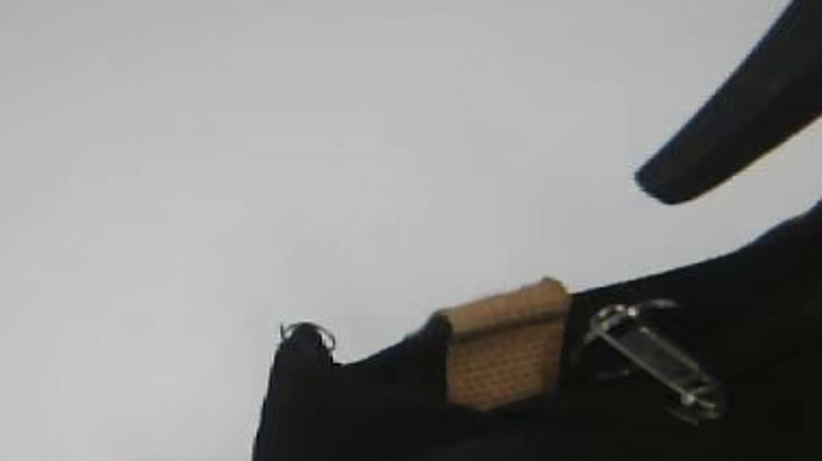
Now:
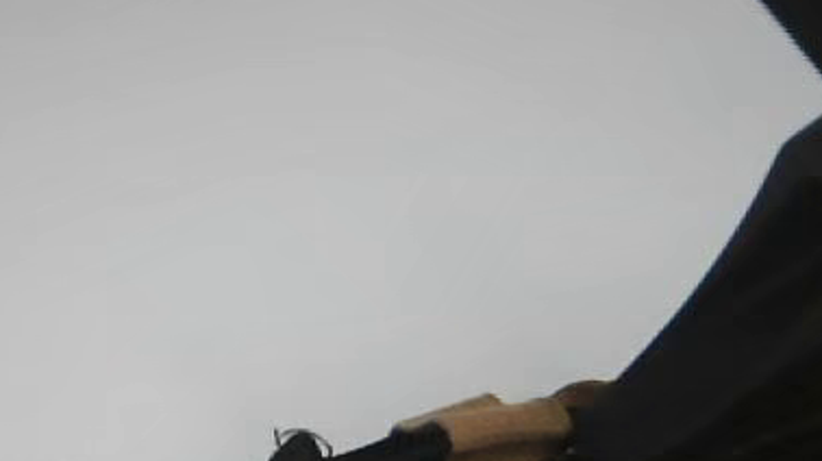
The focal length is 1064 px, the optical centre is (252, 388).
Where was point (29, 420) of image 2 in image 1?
[76, 370]
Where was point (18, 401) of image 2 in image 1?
[64, 351]
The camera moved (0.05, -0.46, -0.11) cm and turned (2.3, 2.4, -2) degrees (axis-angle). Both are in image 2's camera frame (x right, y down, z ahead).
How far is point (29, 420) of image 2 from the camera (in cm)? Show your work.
Same point in image 1: (76, 370)
Lens distortion: small
Without the rotation = (76, 370) rotated by (-2.3, -2.4, 2) degrees = (30, 406)
Parallax in y = 406 - 420 = -14 px
Pixels from centre = 406 - 388 = 18 px
Depth = (focal length * move down - pixels from centre * move ahead) / parallax = (1064 * (-0.46) - 18 * (-0.11)) / (-14) = (-489.44 - (-1.98)) / (-14) = -487.46 / (-14) = 34.8 cm
